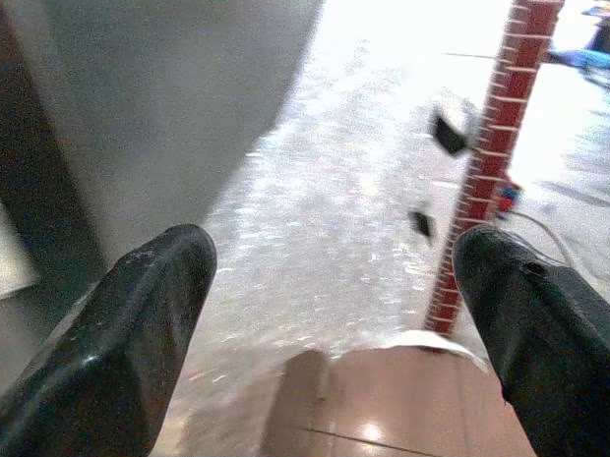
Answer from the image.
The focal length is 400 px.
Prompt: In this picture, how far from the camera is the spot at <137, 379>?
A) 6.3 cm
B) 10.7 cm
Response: A)

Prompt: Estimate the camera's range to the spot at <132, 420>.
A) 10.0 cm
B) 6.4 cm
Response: B)

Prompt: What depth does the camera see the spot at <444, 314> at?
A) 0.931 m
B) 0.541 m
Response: A)

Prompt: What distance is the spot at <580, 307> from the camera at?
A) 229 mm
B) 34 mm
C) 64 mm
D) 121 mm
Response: C)

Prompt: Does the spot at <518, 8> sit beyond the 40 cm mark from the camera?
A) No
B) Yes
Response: B)

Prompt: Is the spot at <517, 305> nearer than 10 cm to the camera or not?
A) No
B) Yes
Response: B)

